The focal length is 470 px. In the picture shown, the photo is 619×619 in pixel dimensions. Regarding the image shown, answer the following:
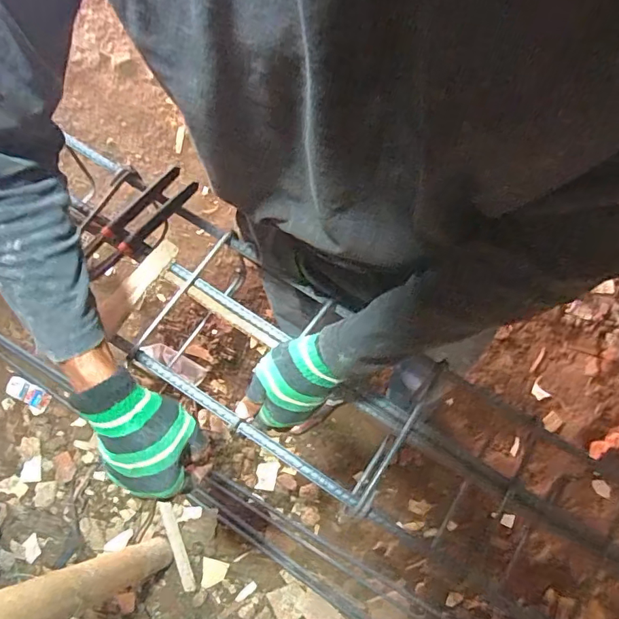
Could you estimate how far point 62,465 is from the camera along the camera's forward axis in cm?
118.2

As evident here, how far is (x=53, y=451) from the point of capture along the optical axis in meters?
1.19

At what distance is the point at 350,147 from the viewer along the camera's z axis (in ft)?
1.03

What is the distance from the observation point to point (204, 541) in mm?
1147

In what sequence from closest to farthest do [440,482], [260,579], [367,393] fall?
[367,393], [260,579], [440,482]

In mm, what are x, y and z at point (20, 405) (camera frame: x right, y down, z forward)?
(-832, 284, 1250)

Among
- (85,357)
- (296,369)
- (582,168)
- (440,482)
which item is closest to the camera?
(582,168)

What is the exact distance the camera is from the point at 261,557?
1.15 m

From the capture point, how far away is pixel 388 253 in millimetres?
410

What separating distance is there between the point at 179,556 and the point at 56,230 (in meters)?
1.05

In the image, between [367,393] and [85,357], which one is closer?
[85,357]

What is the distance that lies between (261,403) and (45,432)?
1.02 m

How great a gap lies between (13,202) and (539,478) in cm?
140.8

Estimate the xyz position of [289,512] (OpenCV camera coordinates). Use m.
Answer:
(-0.058, 0.555, 1.192)

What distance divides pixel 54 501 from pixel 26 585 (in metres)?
0.68

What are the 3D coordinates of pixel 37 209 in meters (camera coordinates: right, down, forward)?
(-0.216, -0.075, 0.368)

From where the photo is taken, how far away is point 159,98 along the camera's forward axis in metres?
1.55

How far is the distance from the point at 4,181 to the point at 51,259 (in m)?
0.06

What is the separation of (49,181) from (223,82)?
19.0 centimetres

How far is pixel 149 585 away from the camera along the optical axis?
1102mm

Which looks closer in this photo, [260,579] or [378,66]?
[378,66]

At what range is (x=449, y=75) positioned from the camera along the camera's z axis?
25.2 cm

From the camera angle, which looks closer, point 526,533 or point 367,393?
point 367,393
